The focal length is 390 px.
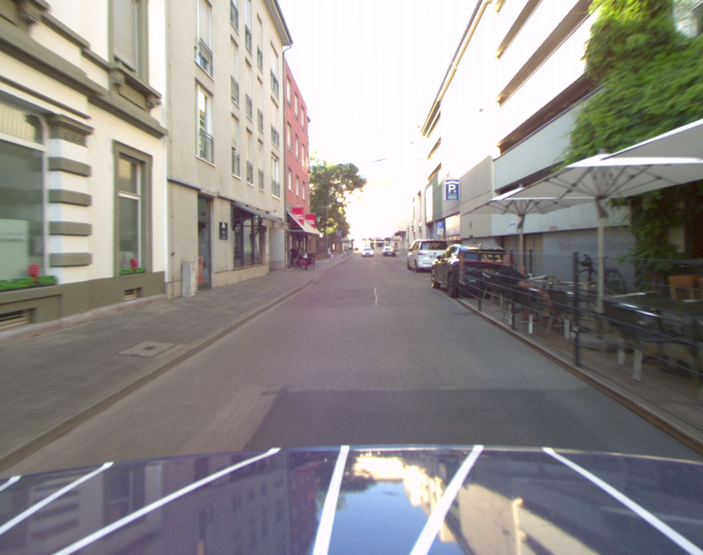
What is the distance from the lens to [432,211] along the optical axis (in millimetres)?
41589

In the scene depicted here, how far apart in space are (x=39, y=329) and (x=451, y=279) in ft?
30.9

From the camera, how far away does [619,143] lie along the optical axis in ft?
24.9

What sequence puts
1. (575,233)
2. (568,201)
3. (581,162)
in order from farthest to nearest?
(575,233) → (581,162) → (568,201)

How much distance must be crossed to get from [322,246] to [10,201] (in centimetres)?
3804

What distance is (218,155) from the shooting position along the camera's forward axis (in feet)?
43.5

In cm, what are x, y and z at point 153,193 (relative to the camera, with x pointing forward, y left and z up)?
(940, 483, 207)

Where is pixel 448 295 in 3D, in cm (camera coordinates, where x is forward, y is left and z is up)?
(1168, -283, -48)

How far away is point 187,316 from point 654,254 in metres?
10.4

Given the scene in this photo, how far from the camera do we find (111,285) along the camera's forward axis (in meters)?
8.00

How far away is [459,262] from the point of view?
33.3 ft

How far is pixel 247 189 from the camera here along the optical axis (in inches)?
650

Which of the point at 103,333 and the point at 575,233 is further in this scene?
the point at 575,233

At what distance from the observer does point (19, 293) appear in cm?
578

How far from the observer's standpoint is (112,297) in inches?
317

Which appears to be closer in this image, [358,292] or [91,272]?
[91,272]

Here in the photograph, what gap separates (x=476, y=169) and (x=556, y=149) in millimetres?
10108

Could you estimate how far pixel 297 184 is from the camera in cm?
2870

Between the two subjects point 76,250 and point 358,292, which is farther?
point 358,292

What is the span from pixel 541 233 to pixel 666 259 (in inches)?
258

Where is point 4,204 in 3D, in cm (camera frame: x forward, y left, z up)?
(574, 518, 109)

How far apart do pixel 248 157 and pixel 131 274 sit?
966cm

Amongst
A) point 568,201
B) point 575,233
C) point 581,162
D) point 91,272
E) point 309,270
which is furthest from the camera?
point 309,270
